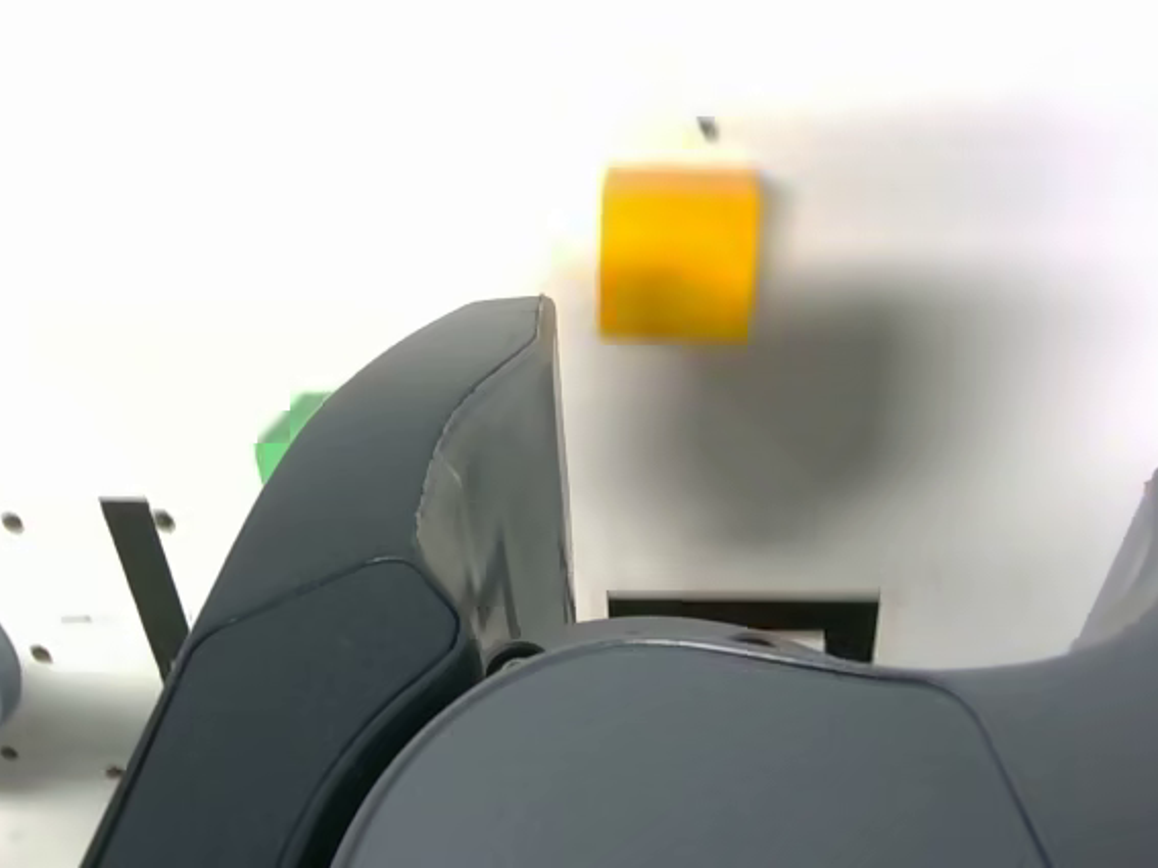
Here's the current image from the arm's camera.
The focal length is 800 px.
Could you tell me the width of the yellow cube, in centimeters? 3.9 cm
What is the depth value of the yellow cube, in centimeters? 20.0 cm
